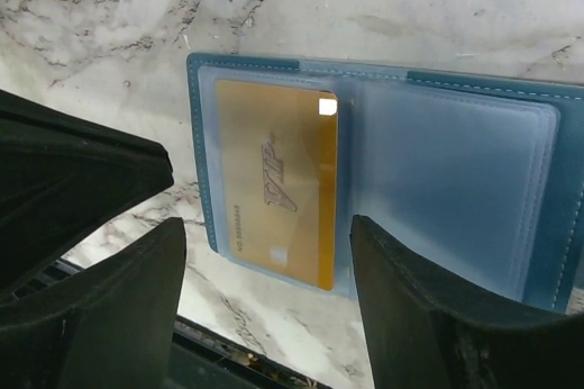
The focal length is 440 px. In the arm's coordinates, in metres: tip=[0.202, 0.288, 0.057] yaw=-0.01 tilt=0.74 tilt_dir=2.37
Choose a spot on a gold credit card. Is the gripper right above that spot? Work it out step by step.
Gold credit card: at (277, 130)
Spot straight below the gripper: (311, 193)
Gap right in the image ≈ -0.014 m
Gap up in the image ≈ 0.023 m
Image right, in the arm's axes = (cos(yaw), sin(yaw)) = (cos(-0.01), sin(-0.01)) = (1.000, -0.010)
Image up, in the arm's axes = (-sin(yaw), cos(yaw)) = (0.010, 1.000)
Move = gap right × image right + gap up × image up = -0.014 × (1.000, -0.010) + 0.023 × (0.010, 1.000) = (-0.014, 0.023) m
New position = tip + move = (0.202, 0.288) + (-0.014, 0.023) = (0.188, 0.311) m
Length of the move = √((-0.014)² + 0.023²) = 0.027 m
Lined up (within 0.02 m)? 0.027 ≥ 0.02, so no
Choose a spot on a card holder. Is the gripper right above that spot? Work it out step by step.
Card holder: at (453, 160)
Spot straight below the gripper: (311, 193)
Gap right in the image ≈ 0.051 m
Gap up in the image ≈ 0.024 m
Image right, in the arm's axes = (cos(yaw), sin(yaw)) = (cos(-0.01), sin(-0.01)) = (1.000, -0.010)
Image up, in the arm's axes = (-sin(yaw), cos(yaw)) = (0.010, 1.000)
Move = gap right × image right + gap up × image up = 0.051 × (1.000, -0.010) + 0.024 × (0.010, 1.000) = (0.051, 0.023) m
New position = tip + move = (0.202, 0.288) + (0.051, 0.023) = (0.253, 0.311) m
Length of the move = √(0.051² + 0.023²) = 0.056 m
Lined up (within 0.02 m)? 0.056 ≥ 0.02, so no
